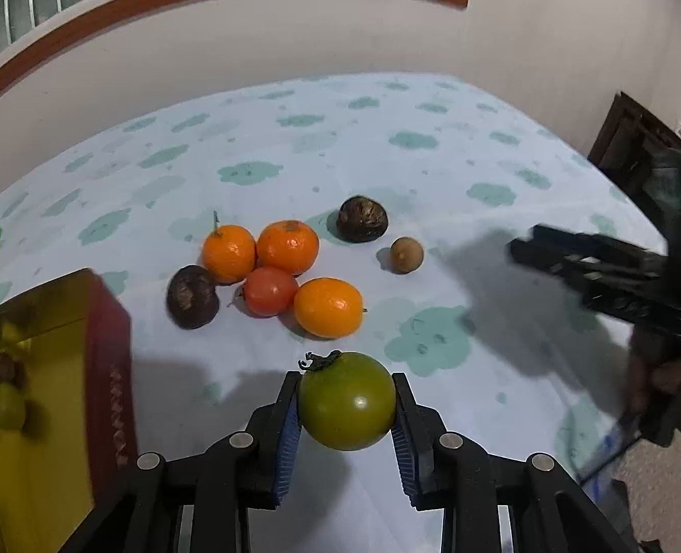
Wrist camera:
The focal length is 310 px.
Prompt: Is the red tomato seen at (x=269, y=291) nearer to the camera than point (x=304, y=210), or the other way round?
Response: the red tomato seen at (x=269, y=291)

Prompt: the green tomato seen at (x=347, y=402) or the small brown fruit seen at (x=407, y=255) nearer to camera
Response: the green tomato

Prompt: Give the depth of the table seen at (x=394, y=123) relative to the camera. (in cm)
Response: 39.9cm

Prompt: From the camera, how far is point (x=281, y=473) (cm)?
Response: 7.0cm

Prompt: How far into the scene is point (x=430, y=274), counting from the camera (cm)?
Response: 22.7cm

